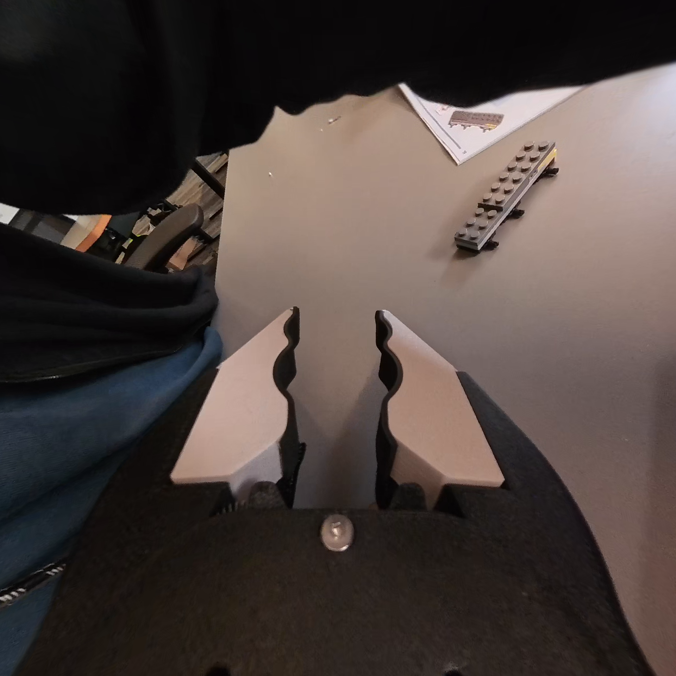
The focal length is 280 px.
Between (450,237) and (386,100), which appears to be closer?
(450,237)

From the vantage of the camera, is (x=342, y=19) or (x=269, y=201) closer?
(x=342, y=19)

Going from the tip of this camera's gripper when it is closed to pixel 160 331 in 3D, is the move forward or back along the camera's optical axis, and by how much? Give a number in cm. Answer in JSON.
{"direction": "forward", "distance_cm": 11.2}

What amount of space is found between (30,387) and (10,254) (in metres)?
0.102

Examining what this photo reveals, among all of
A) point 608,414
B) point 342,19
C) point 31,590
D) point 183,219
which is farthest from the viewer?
point 183,219

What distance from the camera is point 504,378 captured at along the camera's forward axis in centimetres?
13.6

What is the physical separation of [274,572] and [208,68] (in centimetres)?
12.0

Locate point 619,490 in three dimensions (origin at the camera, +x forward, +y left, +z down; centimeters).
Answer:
(10.1, -10.0, 5.4)

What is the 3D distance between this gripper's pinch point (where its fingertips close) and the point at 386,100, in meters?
0.310

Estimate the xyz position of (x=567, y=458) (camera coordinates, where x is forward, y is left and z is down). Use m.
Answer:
(0.112, -0.090, 0.048)

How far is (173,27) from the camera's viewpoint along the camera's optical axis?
2.68 inches

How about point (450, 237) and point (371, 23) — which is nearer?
point (371, 23)

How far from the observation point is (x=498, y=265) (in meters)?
0.163

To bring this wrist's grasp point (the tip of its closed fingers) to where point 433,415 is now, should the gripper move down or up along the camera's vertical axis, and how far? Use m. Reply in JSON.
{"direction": "down", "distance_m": 0.036}

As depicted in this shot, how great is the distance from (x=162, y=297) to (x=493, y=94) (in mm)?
312

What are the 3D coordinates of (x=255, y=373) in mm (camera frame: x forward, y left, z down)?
(91, 26, 11)

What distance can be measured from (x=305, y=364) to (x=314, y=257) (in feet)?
0.355

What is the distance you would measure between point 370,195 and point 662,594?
0.915 feet

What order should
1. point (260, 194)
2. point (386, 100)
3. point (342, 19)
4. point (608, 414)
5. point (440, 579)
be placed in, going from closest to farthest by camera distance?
point (440, 579), point (342, 19), point (608, 414), point (386, 100), point (260, 194)

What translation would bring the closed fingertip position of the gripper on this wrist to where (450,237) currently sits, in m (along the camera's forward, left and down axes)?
(0.038, -0.077, -0.053)

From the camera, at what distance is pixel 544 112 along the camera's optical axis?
194 mm

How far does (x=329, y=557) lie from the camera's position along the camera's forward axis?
4.8cm

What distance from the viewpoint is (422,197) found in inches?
8.73

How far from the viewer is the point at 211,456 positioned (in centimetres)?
6.6

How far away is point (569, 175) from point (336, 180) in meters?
0.208

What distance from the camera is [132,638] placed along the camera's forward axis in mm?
39

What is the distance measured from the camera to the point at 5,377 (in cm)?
16.1
